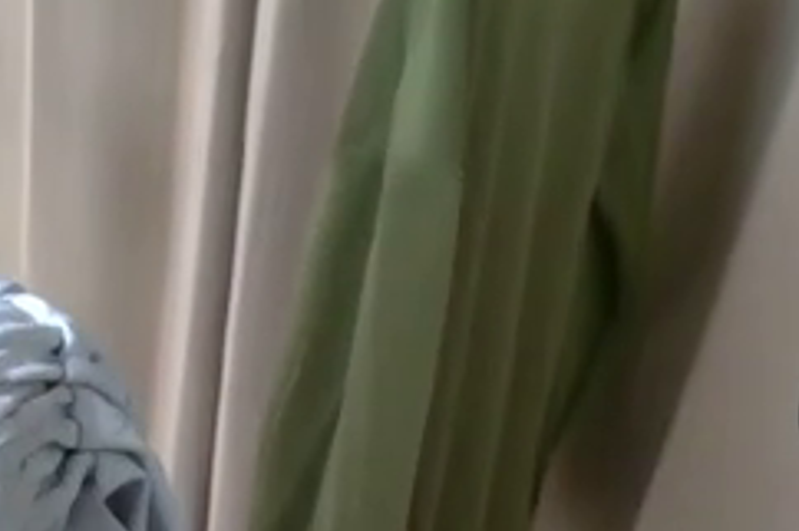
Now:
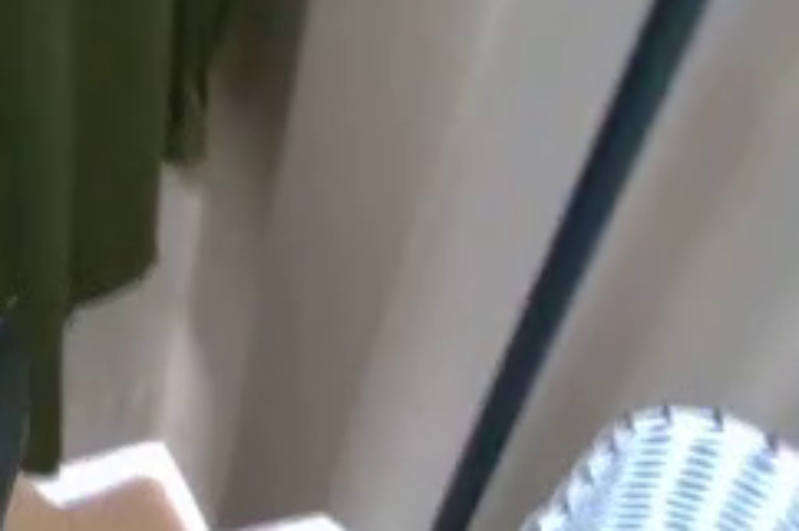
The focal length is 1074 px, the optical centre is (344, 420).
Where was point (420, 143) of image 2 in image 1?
out of view
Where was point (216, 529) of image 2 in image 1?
out of view
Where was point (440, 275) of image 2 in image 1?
out of view
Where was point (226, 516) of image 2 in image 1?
out of view
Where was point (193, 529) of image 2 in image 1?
out of view
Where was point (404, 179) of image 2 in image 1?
out of view
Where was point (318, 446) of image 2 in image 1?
out of view
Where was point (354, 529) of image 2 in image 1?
out of view
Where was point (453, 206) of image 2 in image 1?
out of view
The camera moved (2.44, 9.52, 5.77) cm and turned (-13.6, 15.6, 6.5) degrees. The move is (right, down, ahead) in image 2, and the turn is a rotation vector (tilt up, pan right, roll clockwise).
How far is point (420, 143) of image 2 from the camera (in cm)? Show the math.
In image 1: out of view, so can't triangulate
Estimated depth: about 79.9 cm
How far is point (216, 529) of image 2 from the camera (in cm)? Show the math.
In image 1: out of view, so can't triangulate
Estimated depth: about 100.8 cm
